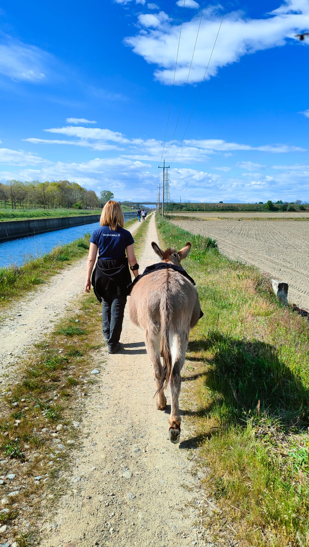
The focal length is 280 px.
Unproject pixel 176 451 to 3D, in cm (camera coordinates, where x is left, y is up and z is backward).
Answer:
(-22, -181, -285)

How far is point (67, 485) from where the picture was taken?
7.98ft

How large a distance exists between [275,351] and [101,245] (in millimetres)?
3115

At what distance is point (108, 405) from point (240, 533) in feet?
6.48

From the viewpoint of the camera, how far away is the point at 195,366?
14.7ft

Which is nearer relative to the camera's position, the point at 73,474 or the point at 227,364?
the point at 73,474

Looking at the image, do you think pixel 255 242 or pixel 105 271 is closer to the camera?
pixel 105 271

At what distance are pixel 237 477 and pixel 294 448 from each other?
0.62m

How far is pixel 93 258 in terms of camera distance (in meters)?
4.71

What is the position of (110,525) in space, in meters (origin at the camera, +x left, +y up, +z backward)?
(0.33, -1.91, -2.13)

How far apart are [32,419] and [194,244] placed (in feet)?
39.7

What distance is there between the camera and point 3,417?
3191 millimetres

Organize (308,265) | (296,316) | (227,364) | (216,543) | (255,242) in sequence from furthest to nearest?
(255,242) → (308,265) → (296,316) → (227,364) → (216,543)

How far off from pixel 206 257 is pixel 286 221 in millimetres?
55624

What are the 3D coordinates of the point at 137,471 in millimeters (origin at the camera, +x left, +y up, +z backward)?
(161, -1836, -2607)

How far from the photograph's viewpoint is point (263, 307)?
5891mm

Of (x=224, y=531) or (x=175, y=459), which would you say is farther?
(x=175, y=459)

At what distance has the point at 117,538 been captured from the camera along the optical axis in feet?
6.72

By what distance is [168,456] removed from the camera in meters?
2.79

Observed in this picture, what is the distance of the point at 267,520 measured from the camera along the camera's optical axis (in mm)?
2018

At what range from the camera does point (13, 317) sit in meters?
6.46

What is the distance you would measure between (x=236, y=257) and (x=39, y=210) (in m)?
46.6

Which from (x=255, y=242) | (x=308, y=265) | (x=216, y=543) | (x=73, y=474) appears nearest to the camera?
(x=216, y=543)
